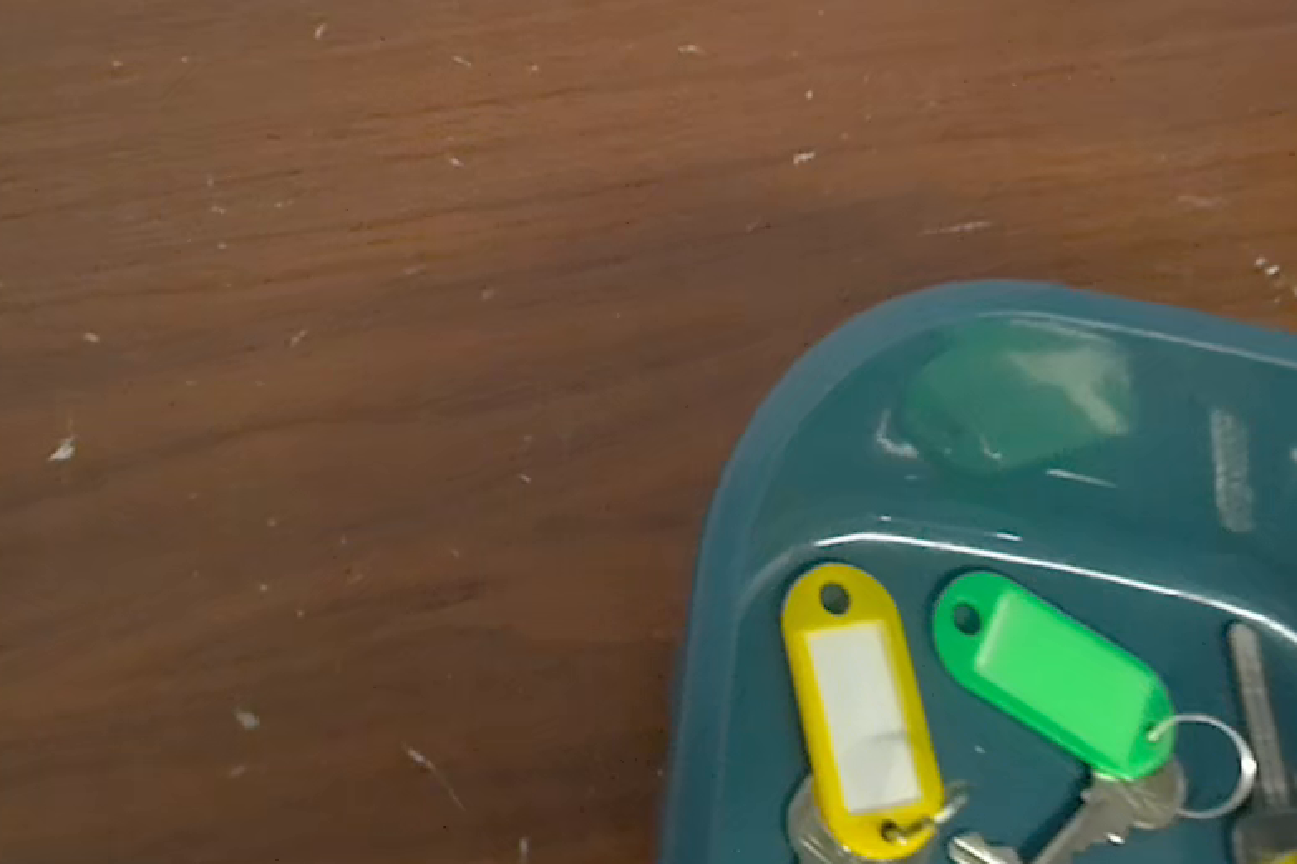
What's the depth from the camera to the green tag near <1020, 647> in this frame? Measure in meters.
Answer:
0.206 meters
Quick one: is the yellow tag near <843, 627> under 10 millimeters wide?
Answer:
no
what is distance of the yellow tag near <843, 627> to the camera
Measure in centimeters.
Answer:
20.2 centimeters
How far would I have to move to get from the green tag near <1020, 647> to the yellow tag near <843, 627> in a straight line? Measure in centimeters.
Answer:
3.4 centimeters
